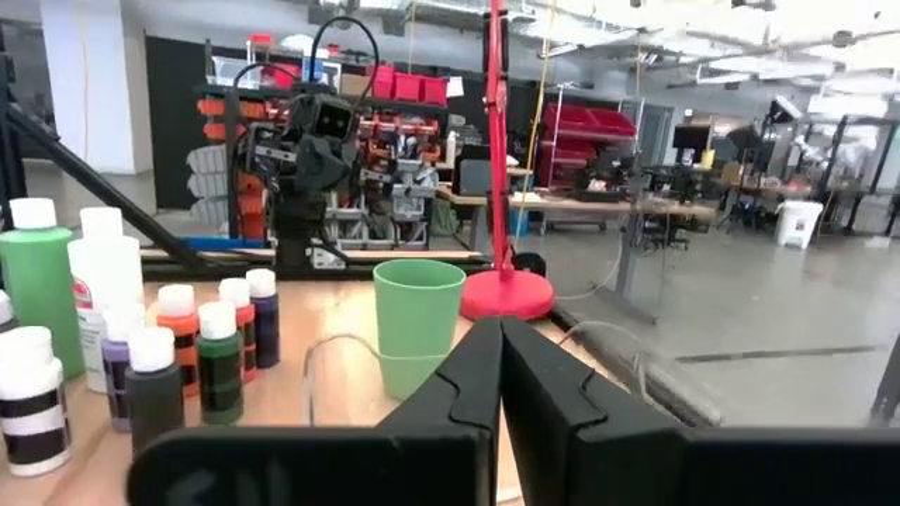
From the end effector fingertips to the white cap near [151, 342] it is 30.1 centimeters.
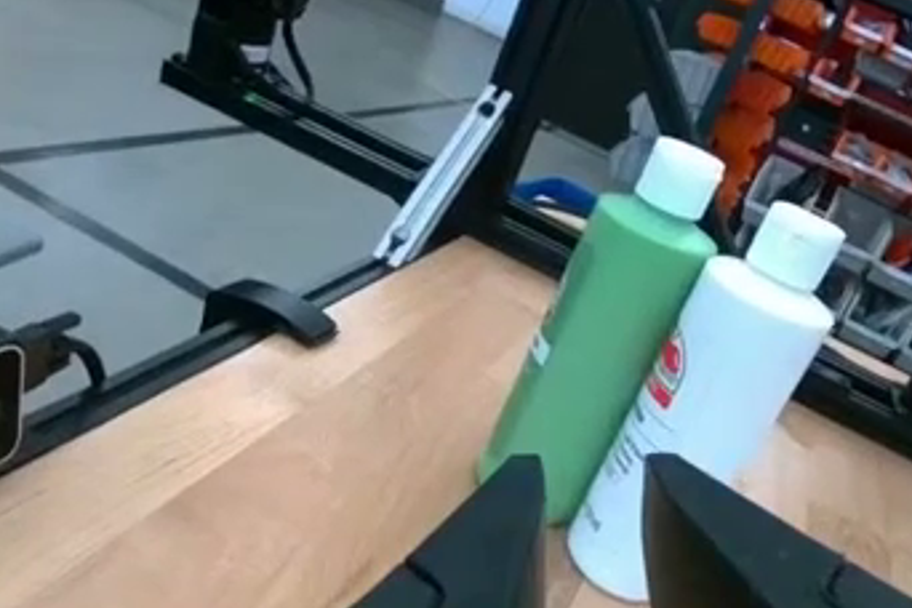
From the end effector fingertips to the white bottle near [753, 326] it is 19.6 centimeters.
